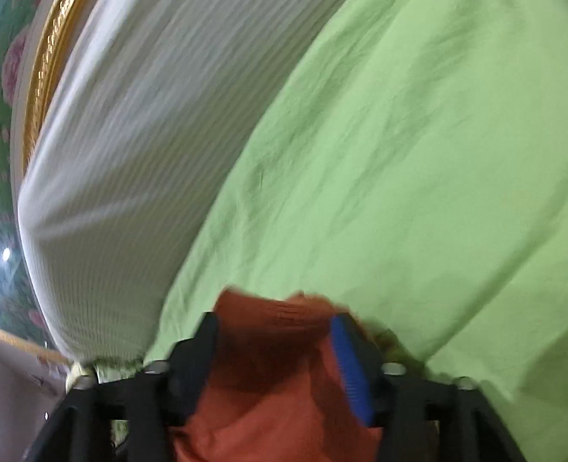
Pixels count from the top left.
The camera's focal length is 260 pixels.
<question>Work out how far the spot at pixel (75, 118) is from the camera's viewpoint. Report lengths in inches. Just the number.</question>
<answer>8.1</answer>
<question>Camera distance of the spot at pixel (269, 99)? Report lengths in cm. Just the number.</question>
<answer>24.1</answer>
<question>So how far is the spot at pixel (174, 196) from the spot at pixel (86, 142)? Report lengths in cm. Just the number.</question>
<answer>13.1</answer>
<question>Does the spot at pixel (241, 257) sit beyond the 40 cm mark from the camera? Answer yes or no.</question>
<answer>No</answer>
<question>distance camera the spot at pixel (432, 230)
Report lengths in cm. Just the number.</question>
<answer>11.4</answer>
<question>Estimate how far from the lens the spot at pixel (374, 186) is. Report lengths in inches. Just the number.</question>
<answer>6.0</answer>
